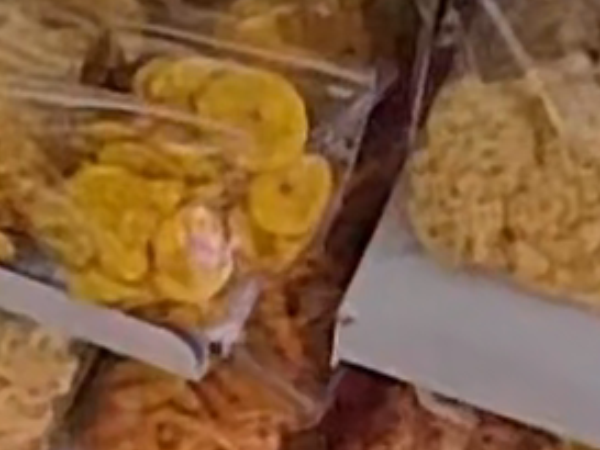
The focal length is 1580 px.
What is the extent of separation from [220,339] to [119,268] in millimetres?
77

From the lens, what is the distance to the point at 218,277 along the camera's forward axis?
709 mm

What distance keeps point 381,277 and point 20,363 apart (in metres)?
0.288

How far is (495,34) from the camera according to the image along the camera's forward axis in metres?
0.705

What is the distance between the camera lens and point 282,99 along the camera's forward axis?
70.5cm

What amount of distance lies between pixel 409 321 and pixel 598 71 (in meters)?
0.152

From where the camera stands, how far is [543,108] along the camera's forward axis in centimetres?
69.8

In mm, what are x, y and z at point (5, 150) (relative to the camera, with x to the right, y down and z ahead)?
(-131, -33, 698)

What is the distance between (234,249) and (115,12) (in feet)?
0.394

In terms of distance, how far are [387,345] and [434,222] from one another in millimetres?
65

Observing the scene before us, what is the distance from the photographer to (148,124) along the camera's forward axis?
68.3cm

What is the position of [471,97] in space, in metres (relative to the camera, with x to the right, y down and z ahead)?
(0.078, -0.058, 0.720)

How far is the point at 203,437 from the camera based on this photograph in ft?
3.132

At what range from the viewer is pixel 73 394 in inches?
38.58

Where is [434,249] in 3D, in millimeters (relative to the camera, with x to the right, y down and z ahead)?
(63, 11, 751)

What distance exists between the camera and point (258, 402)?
95.1cm

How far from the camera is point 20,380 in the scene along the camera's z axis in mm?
957
